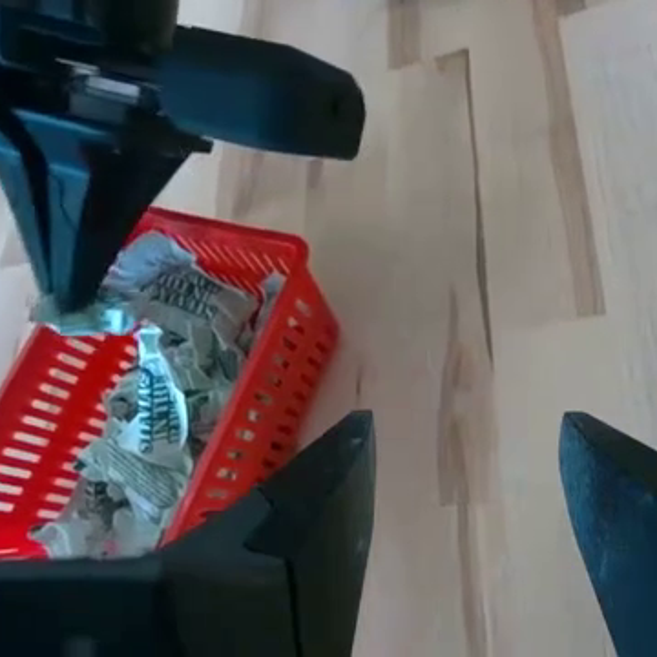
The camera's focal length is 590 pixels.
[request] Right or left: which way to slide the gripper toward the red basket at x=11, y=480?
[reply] Left
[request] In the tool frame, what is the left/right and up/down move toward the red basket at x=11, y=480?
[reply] 6.8in to the left, 3.1in down
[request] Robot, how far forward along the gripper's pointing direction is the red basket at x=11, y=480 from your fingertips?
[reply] 4.0in
